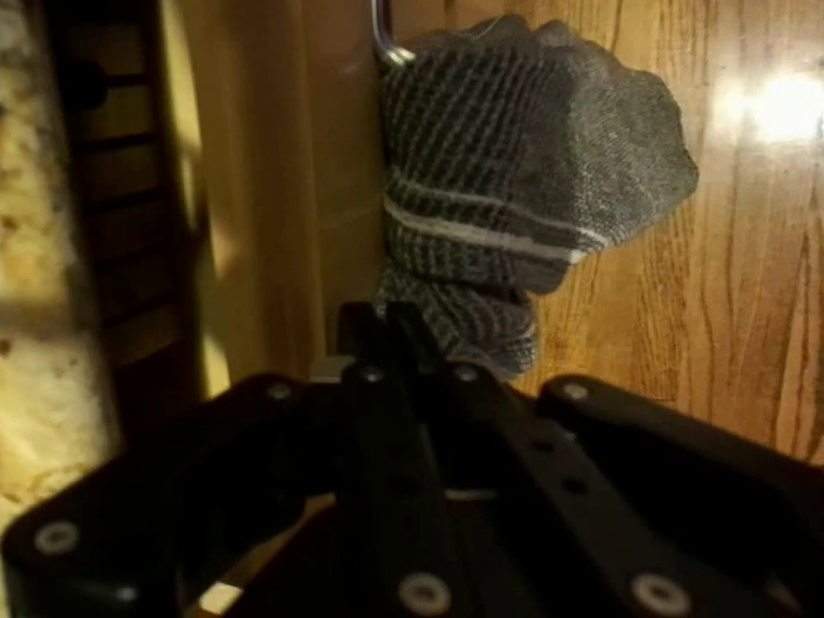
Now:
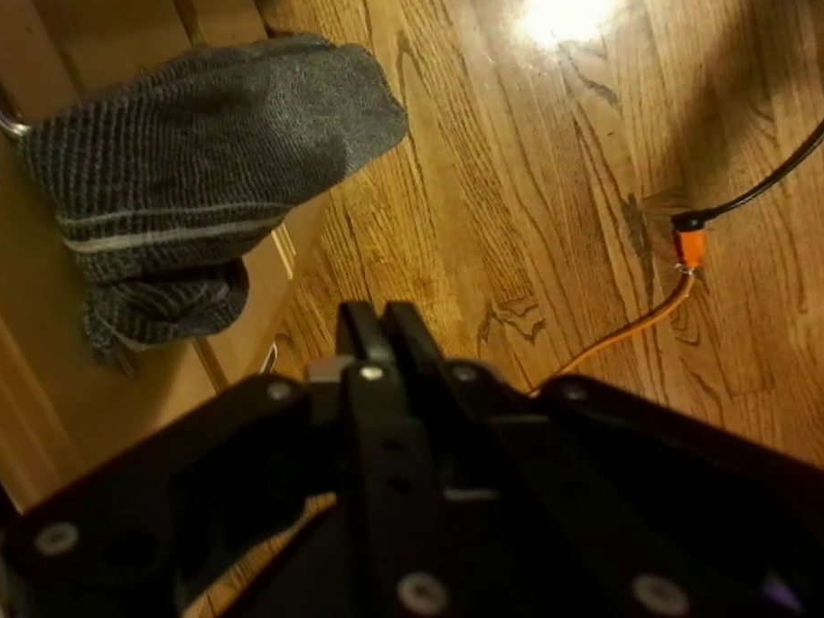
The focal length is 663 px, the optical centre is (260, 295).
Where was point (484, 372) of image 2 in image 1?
on the gripper
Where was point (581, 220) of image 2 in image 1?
[765, 343]
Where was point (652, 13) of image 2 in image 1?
out of view
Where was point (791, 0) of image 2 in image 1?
out of view
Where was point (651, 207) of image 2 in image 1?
out of view
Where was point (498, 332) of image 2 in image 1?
hidden
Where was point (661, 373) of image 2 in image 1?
hidden
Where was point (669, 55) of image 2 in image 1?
out of view
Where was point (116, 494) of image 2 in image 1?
on the gripper
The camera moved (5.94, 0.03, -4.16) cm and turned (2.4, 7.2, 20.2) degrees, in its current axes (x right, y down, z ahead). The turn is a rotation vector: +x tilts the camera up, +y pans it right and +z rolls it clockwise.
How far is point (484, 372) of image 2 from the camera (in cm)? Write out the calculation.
Match in image 1: it moves with the camera, so can't triangulate
Estimated depth ≈ 12.9 cm
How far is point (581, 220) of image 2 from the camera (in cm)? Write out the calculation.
Match in image 1: (765, 343)
Lens distortion: small
With the camera's turn undone = (765, 343) rotated by (-2.4, -7.2, -20.2) degrees = (637, 216)
Disparity in x = 637 - 581 = 56 px
Pixels from centre = 637 - 260 = 377 px
Depth = (focal length × move right - pixels from centre × move ahead) / disparity = (663 × 5.94 - 377 × (-4.16)) / 56 = (3938.22 - (-1568.32)) / 56 = 5506.54 / 56 = 98.3 cm
